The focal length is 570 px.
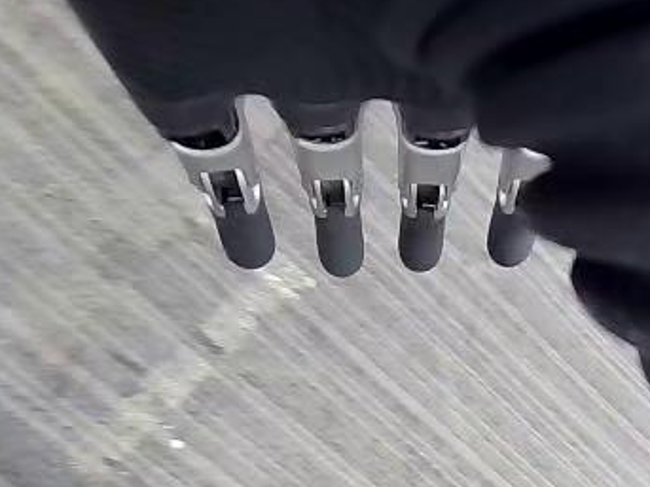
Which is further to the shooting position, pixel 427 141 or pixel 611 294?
pixel 427 141

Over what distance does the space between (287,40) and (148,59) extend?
0.067ft

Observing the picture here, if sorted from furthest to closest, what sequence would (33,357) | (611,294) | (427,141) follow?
(33,357), (427,141), (611,294)

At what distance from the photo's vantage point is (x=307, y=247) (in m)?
0.731

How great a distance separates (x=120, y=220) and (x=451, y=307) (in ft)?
1.327

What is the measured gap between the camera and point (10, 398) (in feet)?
1.977

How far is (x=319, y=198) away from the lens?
184mm

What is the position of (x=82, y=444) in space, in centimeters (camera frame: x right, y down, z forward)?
(-23.0, 19.8, 60.6)

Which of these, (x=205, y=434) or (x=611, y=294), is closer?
(x=611, y=294)

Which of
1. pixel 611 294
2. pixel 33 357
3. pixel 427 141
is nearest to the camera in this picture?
pixel 611 294

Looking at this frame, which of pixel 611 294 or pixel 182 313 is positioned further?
pixel 182 313

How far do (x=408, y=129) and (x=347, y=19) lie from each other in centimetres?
8.5

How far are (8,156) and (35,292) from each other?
14.0cm

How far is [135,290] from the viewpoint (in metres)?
0.660

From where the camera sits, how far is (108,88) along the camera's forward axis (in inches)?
28.09

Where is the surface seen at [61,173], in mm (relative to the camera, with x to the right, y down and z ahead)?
(-260, -68, 673)

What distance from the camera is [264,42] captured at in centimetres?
7.7

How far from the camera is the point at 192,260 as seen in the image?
0.686 metres

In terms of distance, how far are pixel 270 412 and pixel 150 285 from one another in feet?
0.613

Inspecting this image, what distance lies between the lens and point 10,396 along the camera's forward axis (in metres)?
0.603

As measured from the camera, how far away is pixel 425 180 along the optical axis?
0.595ft

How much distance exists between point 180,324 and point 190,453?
13.7 cm

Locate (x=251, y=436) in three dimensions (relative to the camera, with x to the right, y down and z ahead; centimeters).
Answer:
(-8.0, 21.5, 65.0)
